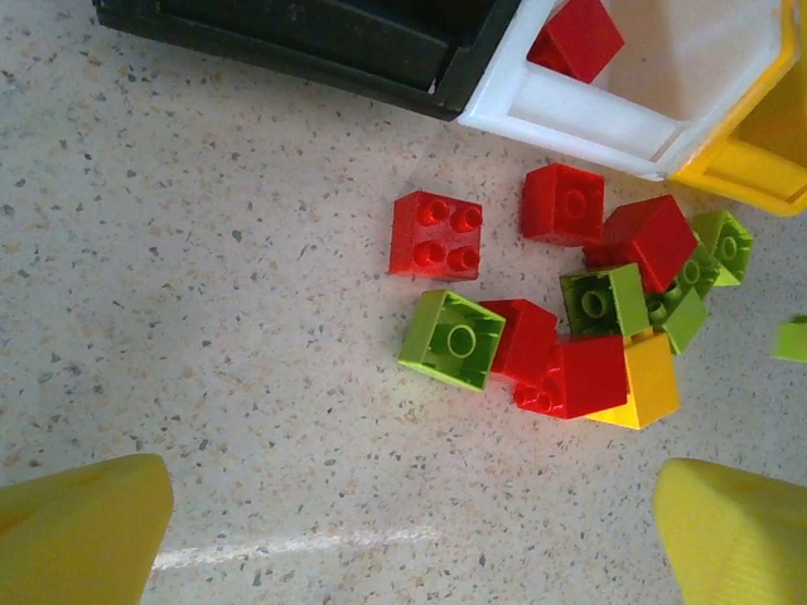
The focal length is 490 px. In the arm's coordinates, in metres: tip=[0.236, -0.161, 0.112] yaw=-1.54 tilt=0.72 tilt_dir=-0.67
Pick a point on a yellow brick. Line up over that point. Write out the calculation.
Yellow brick: pixel (648, 358)
Going straight down, the gripper lands at: (278, 407)
Error right in the image ≈ 0.163 m
Error up in the image ≈ 0.016 m
Image right, in the arm's axes = (cos(yaw), sin(yaw)) = (cos(-1.54), sin(-1.54)) = (0.031, -1.000)
Image up, in the arm's axes = (-sin(yaw), cos(yaw)) = (1.000, 0.031)
Move = error right * image right + error up * image up = 0.163 * (0.031, -1.000) + 0.016 * (1.000, 0.031) = (0.021, -0.163) m
New position = tip + move = (0.236, -0.161) + (0.021, -0.163) = (0.257, -0.324) m
Length of the move = sqrt(0.021^2 + (-0.163)^2) = 0.164 m
Lined up before the move (within 0.02 m)? 0.164 >= 0.02, so no
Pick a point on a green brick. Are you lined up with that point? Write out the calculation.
Green brick: pixel (452, 339)
Going straight down, the gripper lands at: (278, 407)
Error right in the image ≈ 0.063 m
Error up in the image ≈ 0.025 m
Image right, in the arm's axes = (cos(yaw), sin(yaw)) = (cos(-1.54), sin(-1.54)) = (0.031, -1.000)
Image up, in the arm's axes = (-sin(yaw), cos(yaw)) = (1.000, 0.031)
Move = error right * image right + error up * image up = 0.063 * (0.031, -1.000) + 0.025 * (1.000, 0.031) = (0.027, -0.062) m
New position = tip + move = (0.236, -0.161) + (0.027, -0.062) = (0.263, -0.223) m
Length of the move = sqrt(0.027^2 + (-0.062)^2) = 0.068 m
Lined up (within 0.02 m)? 0.068 >= 0.02, so no
